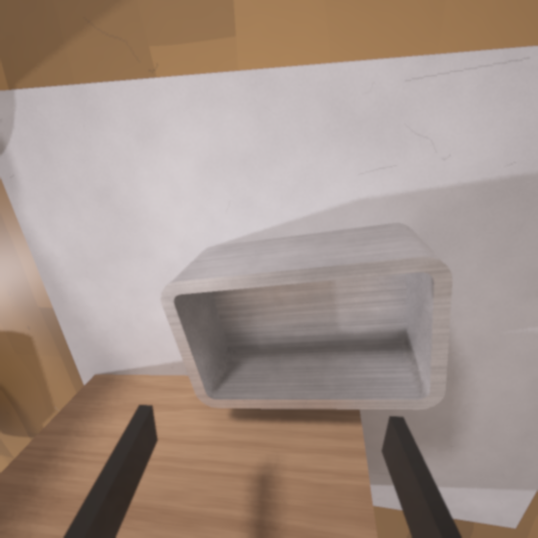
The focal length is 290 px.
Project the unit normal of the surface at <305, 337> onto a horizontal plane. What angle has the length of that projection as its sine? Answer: 0°
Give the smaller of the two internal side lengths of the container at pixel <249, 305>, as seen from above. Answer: 6.1 centimeters
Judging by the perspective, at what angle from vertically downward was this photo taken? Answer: 26°
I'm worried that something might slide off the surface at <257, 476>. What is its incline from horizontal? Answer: 90°
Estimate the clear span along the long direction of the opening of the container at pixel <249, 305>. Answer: 10.3 centimeters
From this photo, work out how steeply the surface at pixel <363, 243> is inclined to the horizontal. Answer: 90°
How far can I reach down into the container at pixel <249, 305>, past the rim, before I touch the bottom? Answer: 3.8 centimeters
